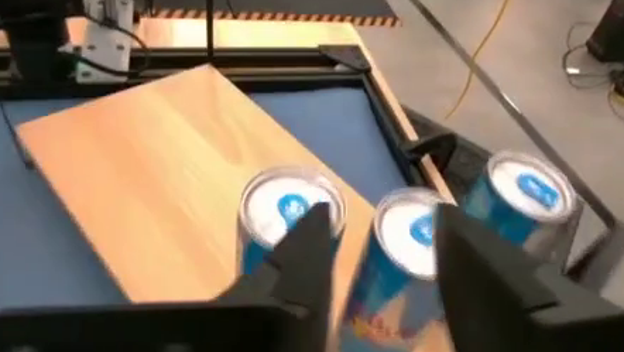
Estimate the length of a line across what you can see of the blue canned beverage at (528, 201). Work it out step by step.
True size ~ 5.3 cm
Edge pixels: (484, 173), (566, 226)
Size in the image = sqrt((566 - 484)**2 + (226 - 173)**2) = 98 px
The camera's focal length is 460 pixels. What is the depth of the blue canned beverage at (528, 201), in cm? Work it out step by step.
Depth = focal length * true size / size in the image = 460 * 5.3 / 98 = 24.9 cm
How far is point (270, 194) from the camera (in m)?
0.23
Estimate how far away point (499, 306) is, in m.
0.07
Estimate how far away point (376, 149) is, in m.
0.53
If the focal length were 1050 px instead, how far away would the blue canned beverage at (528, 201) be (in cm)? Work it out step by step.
Depth = focal length * true size / size in the image = 1050 * 5.3 / 98 = 56.8 cm
